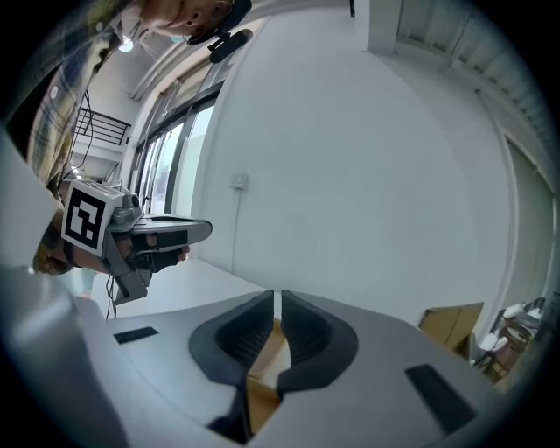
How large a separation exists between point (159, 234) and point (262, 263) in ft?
1.81

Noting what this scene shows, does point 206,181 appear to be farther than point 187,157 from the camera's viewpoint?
No

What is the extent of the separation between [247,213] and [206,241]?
35.3 centimetres

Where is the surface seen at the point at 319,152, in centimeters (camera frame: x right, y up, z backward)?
(19.8, 33.4, -55.0)

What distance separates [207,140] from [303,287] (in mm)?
1084

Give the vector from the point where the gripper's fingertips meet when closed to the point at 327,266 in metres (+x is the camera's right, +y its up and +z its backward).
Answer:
(0.228, -0.129, -0.434)

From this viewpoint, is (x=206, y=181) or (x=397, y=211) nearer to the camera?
(x=397, y=211)

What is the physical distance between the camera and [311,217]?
566 mm

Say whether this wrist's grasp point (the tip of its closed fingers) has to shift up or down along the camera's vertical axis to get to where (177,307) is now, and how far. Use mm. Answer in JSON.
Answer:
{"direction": "down", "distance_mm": 220}

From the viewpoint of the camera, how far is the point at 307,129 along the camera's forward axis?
0.56 metres

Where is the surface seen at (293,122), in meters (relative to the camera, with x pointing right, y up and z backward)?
(0.087, 0.540, -0.587)

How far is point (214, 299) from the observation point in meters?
0.42

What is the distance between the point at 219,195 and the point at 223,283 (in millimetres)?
487

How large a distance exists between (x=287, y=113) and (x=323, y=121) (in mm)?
207

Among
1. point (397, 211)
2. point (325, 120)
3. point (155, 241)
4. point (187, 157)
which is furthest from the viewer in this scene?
point (187, 157)

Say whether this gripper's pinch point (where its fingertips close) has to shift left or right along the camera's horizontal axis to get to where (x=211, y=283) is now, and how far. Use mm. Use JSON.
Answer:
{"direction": "left", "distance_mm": 291}

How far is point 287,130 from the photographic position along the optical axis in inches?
23.56

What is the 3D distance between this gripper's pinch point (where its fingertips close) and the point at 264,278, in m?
0.58

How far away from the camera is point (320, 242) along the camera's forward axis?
1.815ft

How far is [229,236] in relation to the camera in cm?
71.0

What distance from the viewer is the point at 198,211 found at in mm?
776

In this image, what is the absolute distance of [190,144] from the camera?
4.363 ft

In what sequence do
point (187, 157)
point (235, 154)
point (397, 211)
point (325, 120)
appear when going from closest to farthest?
point (397, 211) → point (325, 120) → point (235, 154) → point (187, 157)

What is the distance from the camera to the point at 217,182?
0.74m

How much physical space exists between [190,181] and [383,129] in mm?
1710

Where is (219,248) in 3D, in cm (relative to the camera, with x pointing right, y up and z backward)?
(-34.2, -14.3, -73.7)

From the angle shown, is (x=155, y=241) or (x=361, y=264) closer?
(x=155, y=241)
